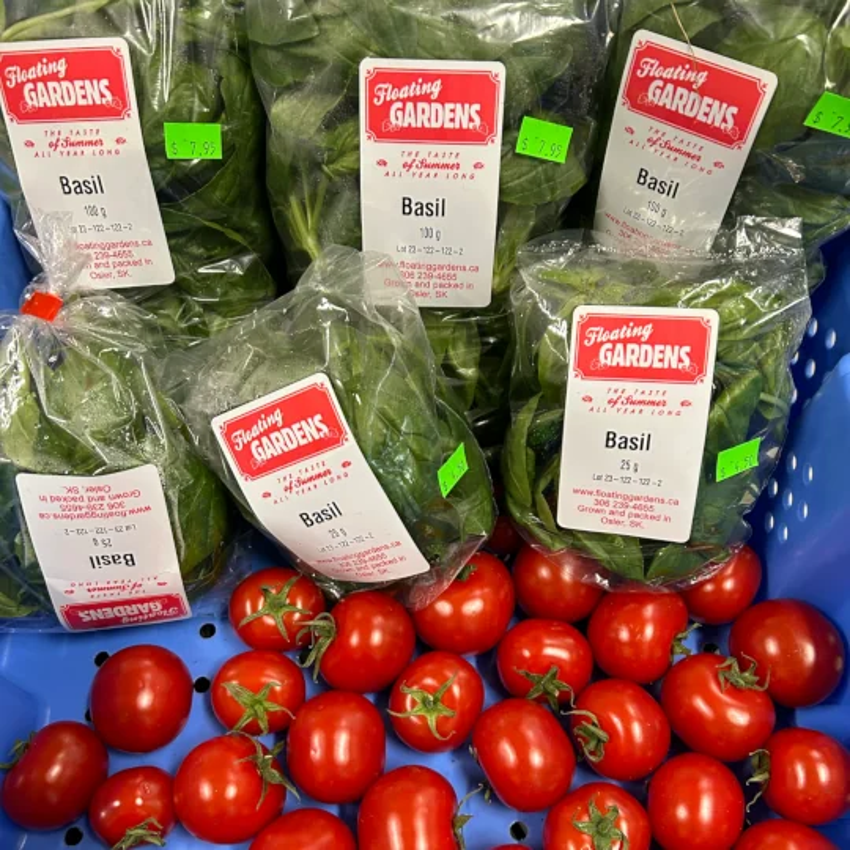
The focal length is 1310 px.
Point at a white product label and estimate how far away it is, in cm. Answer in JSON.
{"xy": [433, 172], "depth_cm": 52.2}
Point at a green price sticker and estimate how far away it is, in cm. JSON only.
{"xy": [543, 140], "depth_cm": 52.2}
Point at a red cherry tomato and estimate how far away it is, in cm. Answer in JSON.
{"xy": [790, 650], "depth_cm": 54.8}
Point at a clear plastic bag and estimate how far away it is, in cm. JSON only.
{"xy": [739, 383], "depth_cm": 50.9}
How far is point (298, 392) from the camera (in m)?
0.496
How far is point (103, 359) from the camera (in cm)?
52.9
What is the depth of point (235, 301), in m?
0.587
